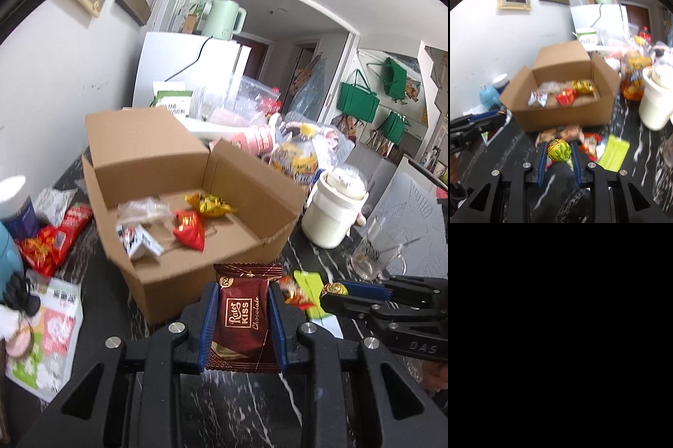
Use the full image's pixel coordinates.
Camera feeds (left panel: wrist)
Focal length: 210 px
Operator: I'd like to know the distance between the dark red chocolate bar at (243, 312) and the cream jar at (334, 214). I need it in cm.
Robot: The dark red chocolate bar at (243, 312) and the cream jar at (334, 214) are 30.0cm apart.
Operator: What's nearer the camera in this picture, the open cardboard box at (159, 162) or the lollipop at (333, 288)?
Robot: Between the open cardboard box at (159, 162) and the lollipop at (333, 288), the one more in the foreground is the lollipop.
Operator: closest to cam between the dark red chocolate bar at (243, 312) and the red packet at (189, 233)?
Robot: Of the dark red chocolate bar at (243, 312) and the red packet at (189, 233), nearest the camera position is the dark red chocolate bar.
Operator: Distance from camera to point (333, 118) minus distance to the cream jar at (334, 214): what is it? I need it in cm.
Robot: The range offset of point (333, 118) beyond the cream jar at (334, 214) is 137.6cm.
Operator: For point (208, 61) and point (272, 358), how much farther from the camera is the first? I need it in cm.
Robot: Along the optical axis, point (208, 61) is offset behind point (272, 358) by 68.3cm.
Operator: Let me know the depth of point (199, 409). I need it in cm.
Robot: Looking through the camera, point (199, 409) is about 14.8cm away.
Operator: Which is closer to where the photo was taken from, point (162, 309) or point (127, 358)?
Robot: Comparing how far point (162, 309) and point (127, 358) are from the camera, the nearer is point (127, 358).
Operator: Depth of point (314, 112) from the viewer? I need it in cm.
Robot: Point (314, 112) is at a depth of 178.0cm.
